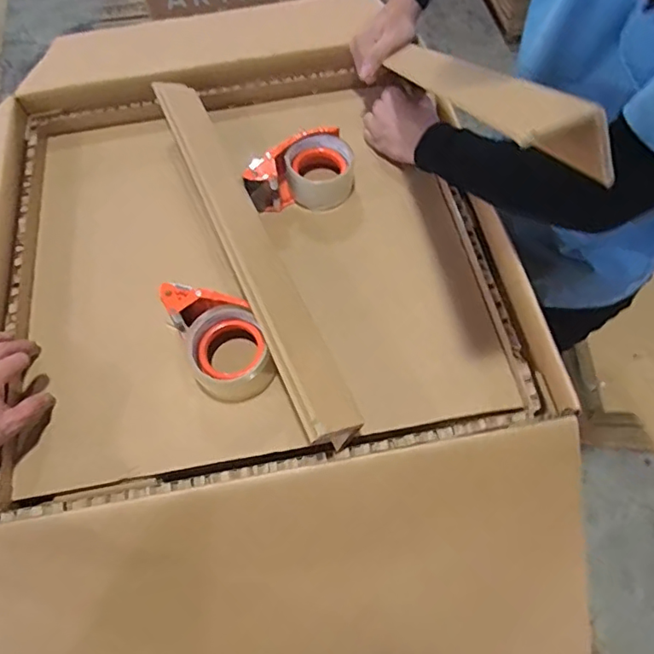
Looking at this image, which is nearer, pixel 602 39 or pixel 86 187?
pixel 602 39

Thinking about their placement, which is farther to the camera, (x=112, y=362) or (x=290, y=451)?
(x=112, y=362)

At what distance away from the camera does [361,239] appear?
2.240ft

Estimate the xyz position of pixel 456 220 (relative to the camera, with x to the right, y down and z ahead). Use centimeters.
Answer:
(15.9, -13.1, 65.9)

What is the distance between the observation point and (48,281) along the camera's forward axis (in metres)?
0.673

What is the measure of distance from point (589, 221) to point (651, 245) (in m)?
0.181

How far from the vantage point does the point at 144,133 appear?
0.773m

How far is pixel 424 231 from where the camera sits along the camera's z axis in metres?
0.671

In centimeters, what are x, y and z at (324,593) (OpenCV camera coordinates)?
(-0.2, 26.3, 53.0)

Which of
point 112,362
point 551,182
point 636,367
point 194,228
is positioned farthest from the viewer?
point 636,367

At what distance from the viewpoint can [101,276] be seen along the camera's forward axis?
2.282 ft

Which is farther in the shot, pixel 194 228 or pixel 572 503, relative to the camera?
pixel 194 228

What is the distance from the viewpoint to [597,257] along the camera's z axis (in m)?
0.673

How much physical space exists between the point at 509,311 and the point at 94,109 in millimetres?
627

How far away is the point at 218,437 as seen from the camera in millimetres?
563

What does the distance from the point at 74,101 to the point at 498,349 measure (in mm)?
662

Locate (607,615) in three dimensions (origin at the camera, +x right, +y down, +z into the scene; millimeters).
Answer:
(937, 963, 1796)

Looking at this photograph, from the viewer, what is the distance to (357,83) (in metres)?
0.800

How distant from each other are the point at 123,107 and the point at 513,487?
2.312ft

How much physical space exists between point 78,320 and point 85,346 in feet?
0.143

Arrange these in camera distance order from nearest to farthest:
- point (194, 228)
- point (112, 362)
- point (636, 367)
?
point (112, 362) < point (194, 228) < point (636, 367)

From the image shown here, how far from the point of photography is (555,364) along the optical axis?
548 millimetres

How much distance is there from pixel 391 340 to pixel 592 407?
1.465 m
